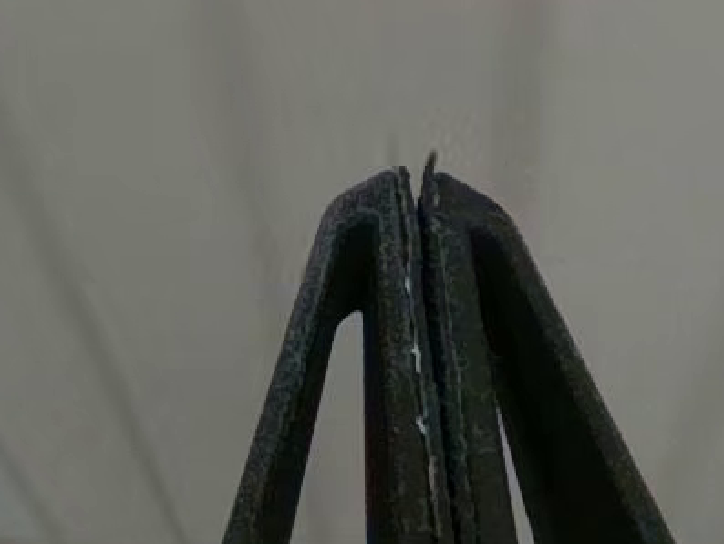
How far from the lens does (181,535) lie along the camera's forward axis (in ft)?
3.137

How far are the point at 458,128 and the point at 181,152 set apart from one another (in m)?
0.130

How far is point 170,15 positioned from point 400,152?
11.9 centimetres

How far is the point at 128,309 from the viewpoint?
675mm

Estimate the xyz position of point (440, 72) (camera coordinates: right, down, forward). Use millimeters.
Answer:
(31, -81, 486)

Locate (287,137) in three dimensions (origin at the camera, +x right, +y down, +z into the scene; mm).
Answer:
(-34, -60, 534)

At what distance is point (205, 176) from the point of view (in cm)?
56.4

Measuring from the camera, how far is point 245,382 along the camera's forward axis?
731mm

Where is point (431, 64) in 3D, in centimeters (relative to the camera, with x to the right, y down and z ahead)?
(2.7, -8.4, 48.5)

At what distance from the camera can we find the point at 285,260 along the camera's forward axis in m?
0.614

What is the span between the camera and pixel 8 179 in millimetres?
587

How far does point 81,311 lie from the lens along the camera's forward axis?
0.682m

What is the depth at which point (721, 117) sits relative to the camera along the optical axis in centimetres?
48.7

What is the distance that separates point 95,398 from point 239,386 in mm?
107

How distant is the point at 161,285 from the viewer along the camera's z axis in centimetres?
64.8

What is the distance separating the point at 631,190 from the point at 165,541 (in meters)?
0.585
